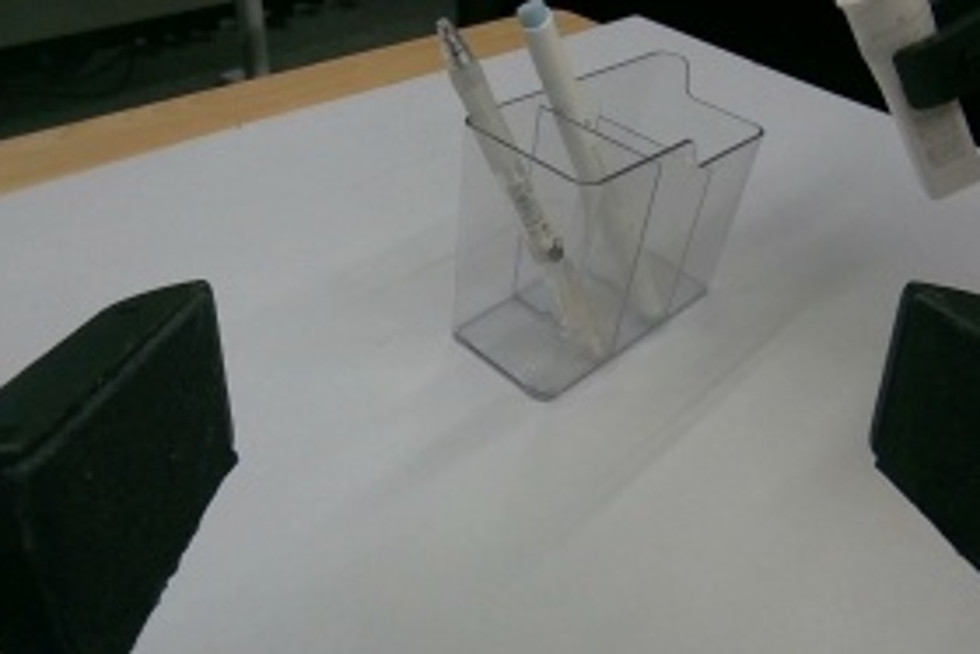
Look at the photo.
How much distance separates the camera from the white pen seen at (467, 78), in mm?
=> Close to 263 mm.
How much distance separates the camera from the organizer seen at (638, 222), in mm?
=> Close to 284 mm.
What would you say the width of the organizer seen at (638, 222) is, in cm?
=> roughly 14.7 cm
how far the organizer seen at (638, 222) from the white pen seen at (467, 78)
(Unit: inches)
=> Estimated: 3.2 in.
